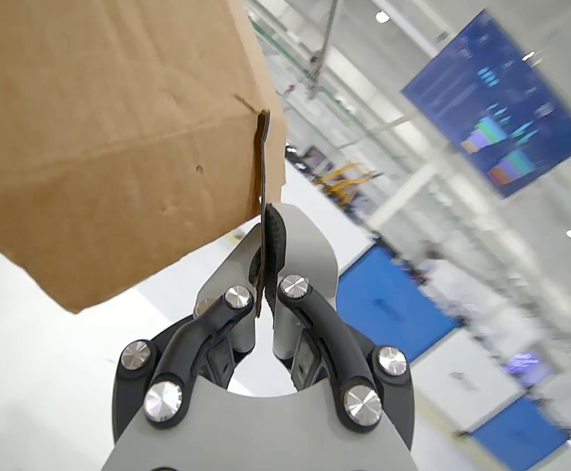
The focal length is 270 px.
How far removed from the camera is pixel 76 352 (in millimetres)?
365

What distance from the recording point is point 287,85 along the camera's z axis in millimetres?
5697

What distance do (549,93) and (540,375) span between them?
5480 mm

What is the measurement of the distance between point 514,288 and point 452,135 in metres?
4.051

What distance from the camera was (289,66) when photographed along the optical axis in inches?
215.56

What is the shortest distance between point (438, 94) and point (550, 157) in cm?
137.6

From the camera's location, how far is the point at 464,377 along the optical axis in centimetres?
331.6

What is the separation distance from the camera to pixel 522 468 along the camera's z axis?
3.471 meters

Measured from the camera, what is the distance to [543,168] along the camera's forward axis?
2.851 meters

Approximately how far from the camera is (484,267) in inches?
208.55

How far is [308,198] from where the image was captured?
117.13 inches

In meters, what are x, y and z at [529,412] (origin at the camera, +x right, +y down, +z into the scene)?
(3.019, 2.198, 3.310)

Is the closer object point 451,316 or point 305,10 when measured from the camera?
point 451,316

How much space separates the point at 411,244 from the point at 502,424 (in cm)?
297.6

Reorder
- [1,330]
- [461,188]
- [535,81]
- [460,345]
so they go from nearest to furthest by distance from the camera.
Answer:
[1,330] < [535,81] < [460,345] < [461,188]

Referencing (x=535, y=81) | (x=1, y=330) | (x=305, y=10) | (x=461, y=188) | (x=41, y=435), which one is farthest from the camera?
(x=461, y=188)

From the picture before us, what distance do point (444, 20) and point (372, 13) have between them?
3.884 feet

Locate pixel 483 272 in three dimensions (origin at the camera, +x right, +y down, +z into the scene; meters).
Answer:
(3.761, 0.745, 5.309)

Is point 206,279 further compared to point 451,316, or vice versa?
point 451,316

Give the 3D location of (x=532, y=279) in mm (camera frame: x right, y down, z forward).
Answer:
(4558, 841, 5051)

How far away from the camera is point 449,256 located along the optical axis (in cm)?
534.8

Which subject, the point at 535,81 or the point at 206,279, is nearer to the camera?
the point at 206,279

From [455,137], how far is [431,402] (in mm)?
3161
